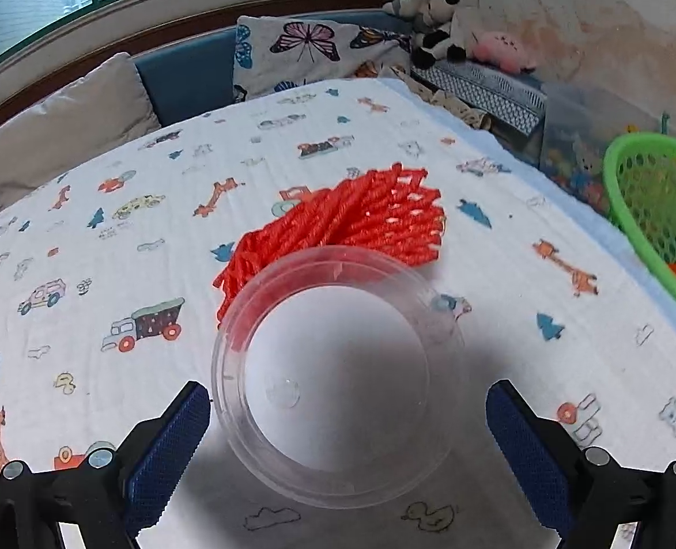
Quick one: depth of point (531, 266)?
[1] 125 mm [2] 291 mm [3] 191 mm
[3]
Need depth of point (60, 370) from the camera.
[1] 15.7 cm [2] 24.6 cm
[1]
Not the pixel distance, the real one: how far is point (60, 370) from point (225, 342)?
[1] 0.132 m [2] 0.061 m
[1]
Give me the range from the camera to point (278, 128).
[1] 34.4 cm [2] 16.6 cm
[1]
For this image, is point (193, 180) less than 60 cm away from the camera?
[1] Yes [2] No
[1]
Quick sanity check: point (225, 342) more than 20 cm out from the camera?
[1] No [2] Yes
[1]
